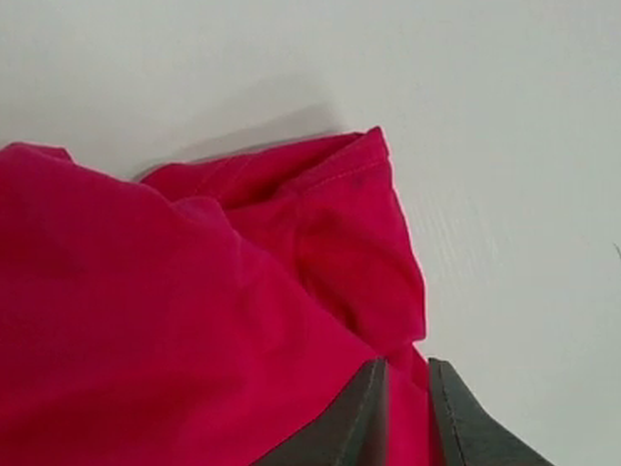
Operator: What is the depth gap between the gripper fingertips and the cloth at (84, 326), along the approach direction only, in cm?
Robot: 4.3 centimeters
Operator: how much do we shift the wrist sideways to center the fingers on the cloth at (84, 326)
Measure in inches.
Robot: Left by 3.7 inches
